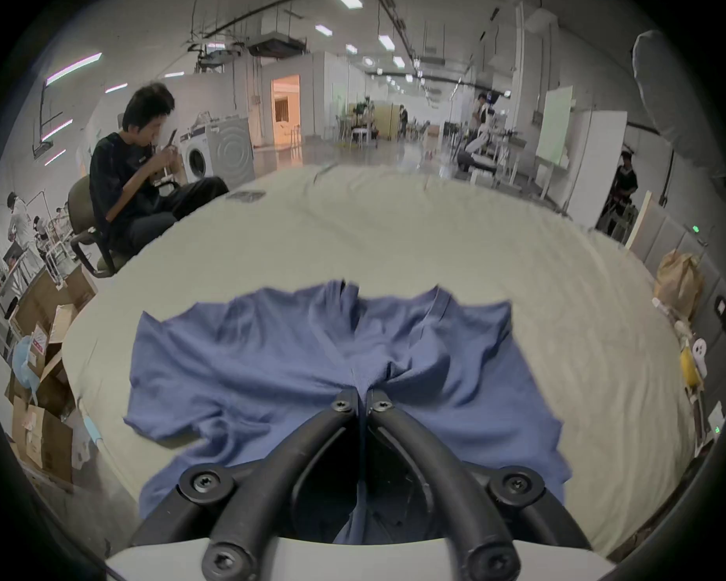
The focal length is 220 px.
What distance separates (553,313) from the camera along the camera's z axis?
29.0 cm

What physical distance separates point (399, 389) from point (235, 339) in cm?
18.6

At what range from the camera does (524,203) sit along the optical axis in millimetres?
743

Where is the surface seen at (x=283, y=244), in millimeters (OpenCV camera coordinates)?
(-148, -87, 396)

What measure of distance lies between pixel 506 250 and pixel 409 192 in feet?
1.16

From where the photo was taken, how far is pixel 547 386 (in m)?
0.20

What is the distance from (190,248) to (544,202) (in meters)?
4.30

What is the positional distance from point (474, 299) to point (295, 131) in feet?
23.66

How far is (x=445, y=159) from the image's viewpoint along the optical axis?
3.94 metres

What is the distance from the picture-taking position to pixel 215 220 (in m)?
0.49

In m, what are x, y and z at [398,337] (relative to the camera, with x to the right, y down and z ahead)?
(0.039, 0.051, 0.237)

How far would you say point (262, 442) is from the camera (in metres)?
0.15

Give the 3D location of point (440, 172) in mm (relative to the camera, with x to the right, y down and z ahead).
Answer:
(1269, -1942, 3207)

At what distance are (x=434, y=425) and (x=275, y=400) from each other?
0.14 m

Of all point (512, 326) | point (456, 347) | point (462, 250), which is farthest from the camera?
point (462, 250)

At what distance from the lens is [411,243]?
41.0cm

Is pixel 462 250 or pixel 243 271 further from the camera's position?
pixel 462 250

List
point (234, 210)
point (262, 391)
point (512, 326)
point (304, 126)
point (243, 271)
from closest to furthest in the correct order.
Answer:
point (262, 391) < point (512, 326) < point (243, 271) < point (234, 210) < point (304, 126)

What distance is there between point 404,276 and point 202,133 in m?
2.20

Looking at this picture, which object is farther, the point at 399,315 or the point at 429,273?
the point at 429,273

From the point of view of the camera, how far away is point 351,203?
21.54 inches

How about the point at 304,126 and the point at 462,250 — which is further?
the point at 304,126

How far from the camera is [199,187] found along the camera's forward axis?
69.9 cm
